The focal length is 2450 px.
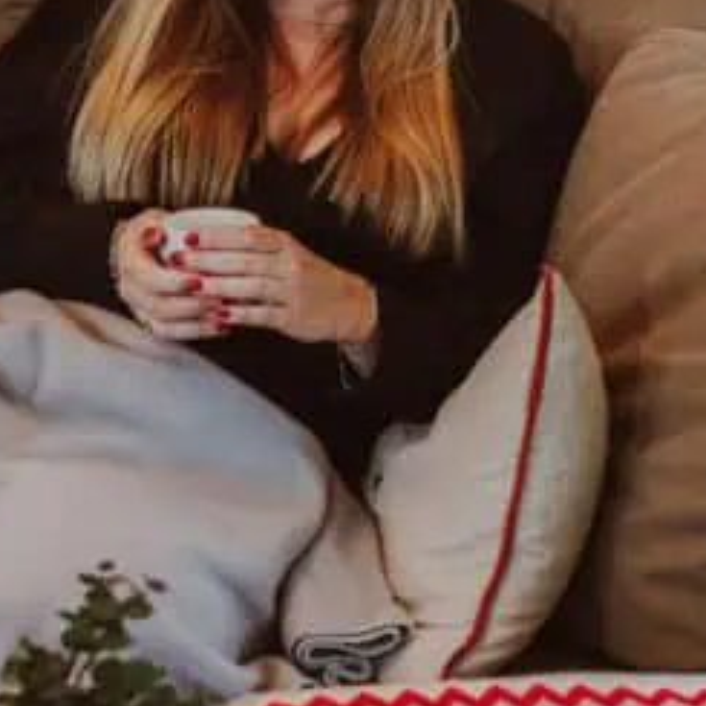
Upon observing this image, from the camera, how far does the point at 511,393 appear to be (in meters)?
1.82

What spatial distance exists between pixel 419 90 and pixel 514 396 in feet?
1.28

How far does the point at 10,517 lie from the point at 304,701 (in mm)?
383

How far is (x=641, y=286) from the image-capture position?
1.95 meters

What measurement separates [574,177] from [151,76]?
0.38 m

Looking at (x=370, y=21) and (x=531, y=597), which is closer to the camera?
(x=531, y=597)

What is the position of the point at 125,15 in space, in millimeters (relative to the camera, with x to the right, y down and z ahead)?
(-206, -305, 2206)

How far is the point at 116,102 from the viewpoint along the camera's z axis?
2126 millimetres

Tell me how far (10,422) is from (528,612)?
45 cm

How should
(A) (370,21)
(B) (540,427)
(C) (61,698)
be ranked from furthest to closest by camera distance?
1. (A) (370,21)
2. (B) (540,427)
3. (C) (61,698)

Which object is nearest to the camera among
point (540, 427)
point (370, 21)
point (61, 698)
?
point (61, 698)

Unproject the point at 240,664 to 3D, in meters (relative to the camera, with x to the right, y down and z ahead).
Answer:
(-0.08, 0.23, 1.83)

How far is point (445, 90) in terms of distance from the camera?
2.10m

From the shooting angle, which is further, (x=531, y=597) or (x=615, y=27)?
(x=615, y=27)

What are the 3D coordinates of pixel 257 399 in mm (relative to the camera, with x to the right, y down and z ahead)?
(-77, 37, 1978)

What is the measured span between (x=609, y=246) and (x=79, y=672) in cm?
73

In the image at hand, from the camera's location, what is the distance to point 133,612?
54.4 inches

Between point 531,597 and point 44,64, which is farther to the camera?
point 44,64

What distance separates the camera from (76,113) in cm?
219

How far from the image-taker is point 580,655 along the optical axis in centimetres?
194

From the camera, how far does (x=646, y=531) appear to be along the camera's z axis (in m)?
1.87

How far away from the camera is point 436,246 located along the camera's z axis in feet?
6.76

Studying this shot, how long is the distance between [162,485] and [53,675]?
1.74 feet
